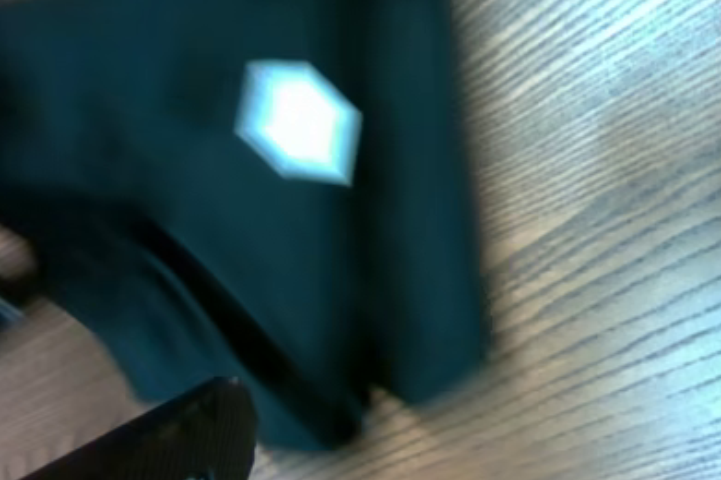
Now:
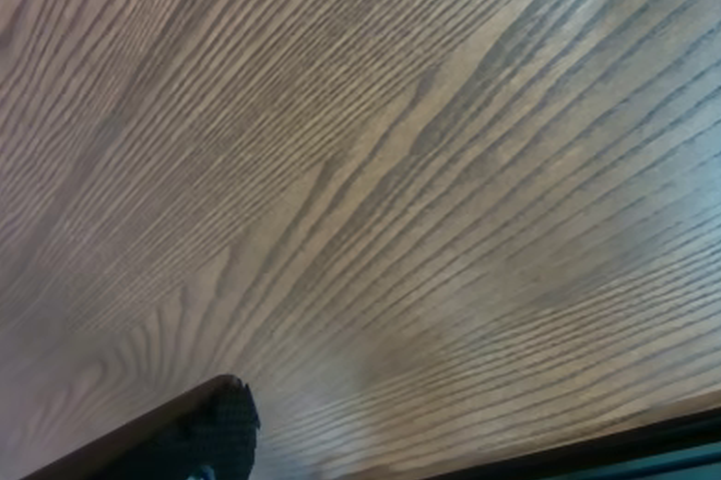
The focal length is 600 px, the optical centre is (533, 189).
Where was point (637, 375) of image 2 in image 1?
out of view
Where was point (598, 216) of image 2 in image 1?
[567, 425]
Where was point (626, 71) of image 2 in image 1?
[616, 305]
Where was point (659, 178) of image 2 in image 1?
[628, 401]
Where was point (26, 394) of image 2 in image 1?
out of view
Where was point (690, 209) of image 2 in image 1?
[652, 434]
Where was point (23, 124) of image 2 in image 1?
hidden
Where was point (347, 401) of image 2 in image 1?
out of view
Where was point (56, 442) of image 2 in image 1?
out of view
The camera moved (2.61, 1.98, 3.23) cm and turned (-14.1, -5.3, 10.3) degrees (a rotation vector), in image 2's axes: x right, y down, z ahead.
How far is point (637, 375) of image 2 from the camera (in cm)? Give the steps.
Match in image 1: out of view, so can't triangulate
Estimated depth ≈ 29.0 cm
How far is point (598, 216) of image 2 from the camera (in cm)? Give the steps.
Match in image 1: (567, 425)
Lens distortion: small
Without the rotation = (567, 425) rotated by (14.1, 5.3, -10.3) degrees = (646, 255)
Shift in x = 646 − 598 = 48 px
Pixels from centre = 646 − 533 = 113 px
Depth = (focal length × move right − pixels from centre × move ahead) / shift = (600 × 2.61 − 113 × 3.23) / 48 = (1566 − 364.99) / 48 = 1201.01 / 48 = 25.0 cm
